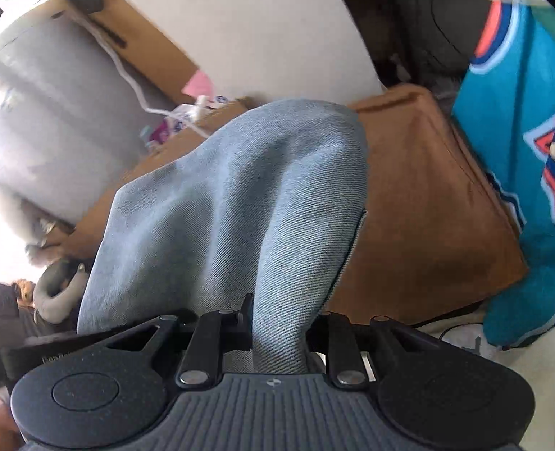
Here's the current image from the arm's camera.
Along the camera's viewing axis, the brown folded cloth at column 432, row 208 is 25.9 cm out.
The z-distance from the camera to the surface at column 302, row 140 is 11.4 cm.
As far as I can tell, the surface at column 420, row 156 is 27.9 cm from the camera.
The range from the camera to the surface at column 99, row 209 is 63.4 cm.
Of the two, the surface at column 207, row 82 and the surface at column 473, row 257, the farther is the surface at column 207, row 82.
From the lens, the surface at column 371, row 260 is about 28.2 cm away.
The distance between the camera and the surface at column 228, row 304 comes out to 12.6 cm.
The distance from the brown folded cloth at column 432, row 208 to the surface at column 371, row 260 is 9.0 cm.
